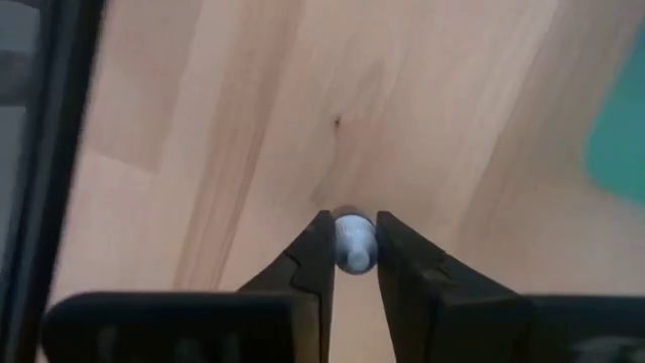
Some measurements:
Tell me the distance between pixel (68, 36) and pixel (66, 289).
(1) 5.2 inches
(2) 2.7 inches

1

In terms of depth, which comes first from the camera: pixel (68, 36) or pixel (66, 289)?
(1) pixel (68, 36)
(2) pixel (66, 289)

1

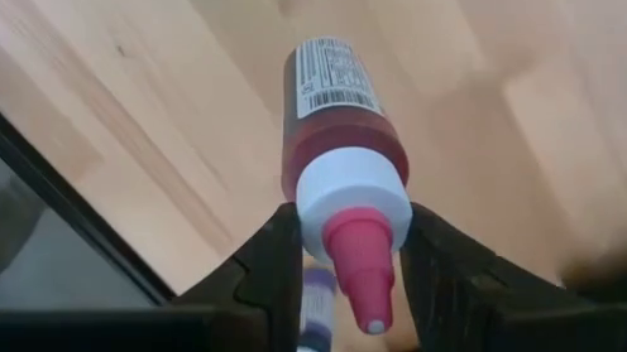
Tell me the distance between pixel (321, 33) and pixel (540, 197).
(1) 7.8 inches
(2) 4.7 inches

1

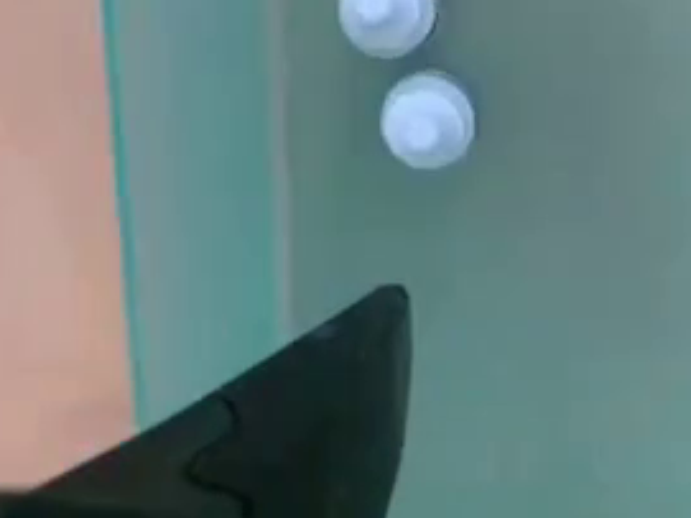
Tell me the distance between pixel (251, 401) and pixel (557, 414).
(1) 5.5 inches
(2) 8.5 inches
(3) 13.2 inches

1

